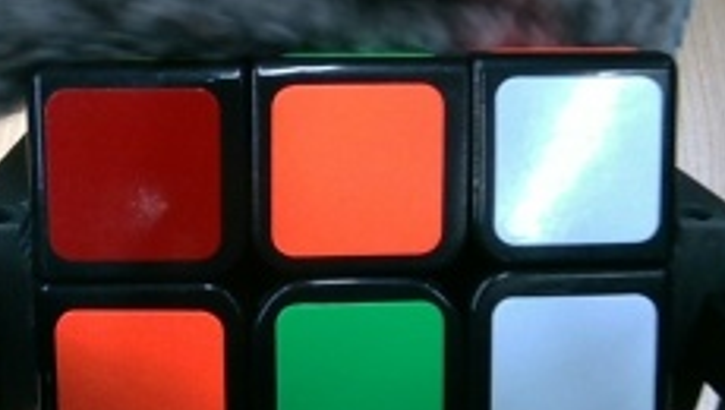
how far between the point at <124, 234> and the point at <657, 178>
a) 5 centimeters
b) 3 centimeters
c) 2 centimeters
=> a)
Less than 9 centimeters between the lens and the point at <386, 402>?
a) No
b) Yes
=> b)
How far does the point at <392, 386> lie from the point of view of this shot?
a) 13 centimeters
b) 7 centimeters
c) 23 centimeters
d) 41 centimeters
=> b)
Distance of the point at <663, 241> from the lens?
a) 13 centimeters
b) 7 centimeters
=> b)
